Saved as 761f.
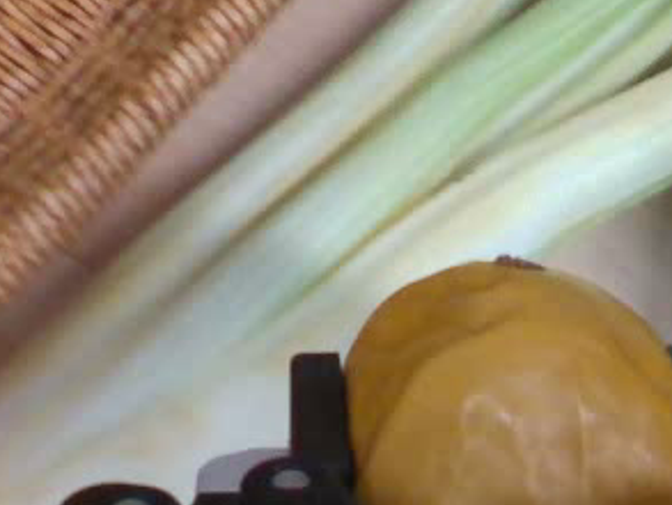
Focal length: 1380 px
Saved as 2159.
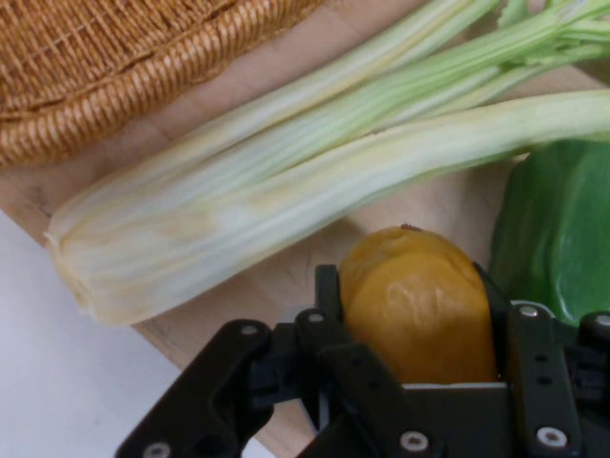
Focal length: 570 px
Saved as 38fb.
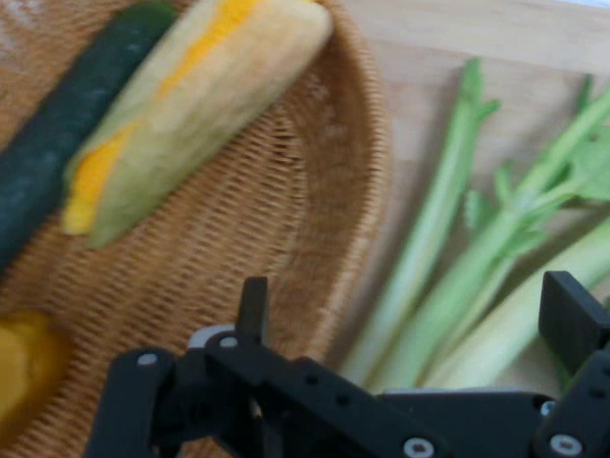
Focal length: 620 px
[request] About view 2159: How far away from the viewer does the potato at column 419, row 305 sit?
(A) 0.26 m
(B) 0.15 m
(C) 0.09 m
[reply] B
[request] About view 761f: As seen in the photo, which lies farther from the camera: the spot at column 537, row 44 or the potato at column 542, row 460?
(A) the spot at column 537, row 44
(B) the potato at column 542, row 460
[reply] A
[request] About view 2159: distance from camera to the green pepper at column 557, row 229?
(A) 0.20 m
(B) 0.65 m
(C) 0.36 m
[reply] A
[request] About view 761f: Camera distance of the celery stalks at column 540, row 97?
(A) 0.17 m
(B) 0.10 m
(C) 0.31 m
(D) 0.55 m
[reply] C
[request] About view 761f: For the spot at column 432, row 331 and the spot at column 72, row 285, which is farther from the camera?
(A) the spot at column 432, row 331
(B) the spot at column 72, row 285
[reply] B
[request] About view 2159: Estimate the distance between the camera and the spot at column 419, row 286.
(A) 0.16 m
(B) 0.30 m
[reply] A
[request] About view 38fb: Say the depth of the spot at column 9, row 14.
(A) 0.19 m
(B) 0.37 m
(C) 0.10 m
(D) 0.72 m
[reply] B
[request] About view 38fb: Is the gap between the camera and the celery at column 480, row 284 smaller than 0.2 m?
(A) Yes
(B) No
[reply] B
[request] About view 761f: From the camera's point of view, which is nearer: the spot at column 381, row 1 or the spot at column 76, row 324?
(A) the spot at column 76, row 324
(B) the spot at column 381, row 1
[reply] A
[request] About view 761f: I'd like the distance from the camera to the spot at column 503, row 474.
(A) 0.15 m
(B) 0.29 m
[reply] A
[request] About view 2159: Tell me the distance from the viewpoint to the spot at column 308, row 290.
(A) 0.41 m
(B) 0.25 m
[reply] B
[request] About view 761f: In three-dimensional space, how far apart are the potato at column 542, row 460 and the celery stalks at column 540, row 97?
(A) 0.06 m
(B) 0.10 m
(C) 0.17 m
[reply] C
